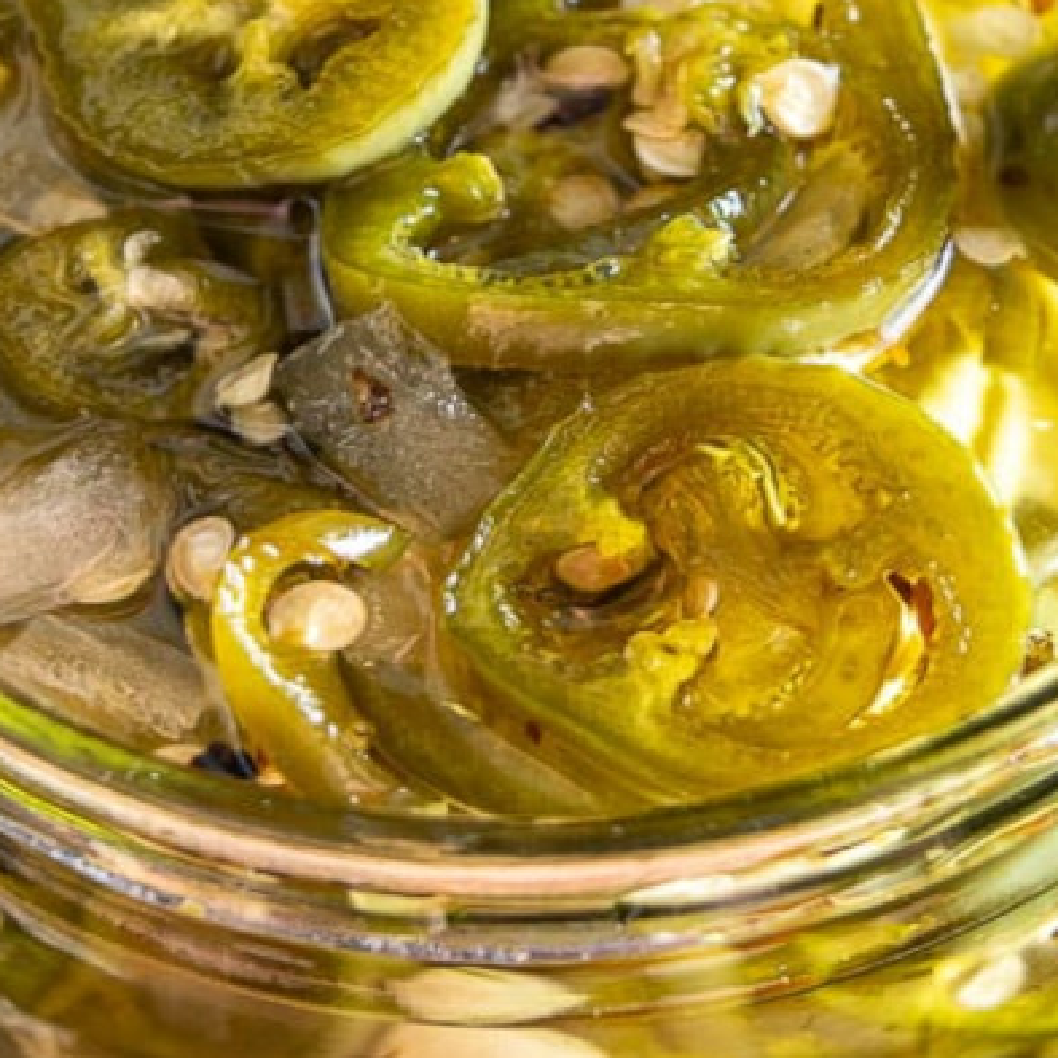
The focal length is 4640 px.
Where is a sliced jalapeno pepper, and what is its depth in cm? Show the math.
Location: (672, 143)
Endpoints: (339, 294), (925, 30)
Size in pixels = sqrt((925 - 339)**2 + (294 - 30)**2) = 643 px
Real size ~ 2.9 cm
Distance from the camera = focal length * real size / size in pixels = 4640 * 2.9 / 643 = 20.9 cm
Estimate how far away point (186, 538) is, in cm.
20.1
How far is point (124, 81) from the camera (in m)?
0.21
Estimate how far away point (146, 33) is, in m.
0.21
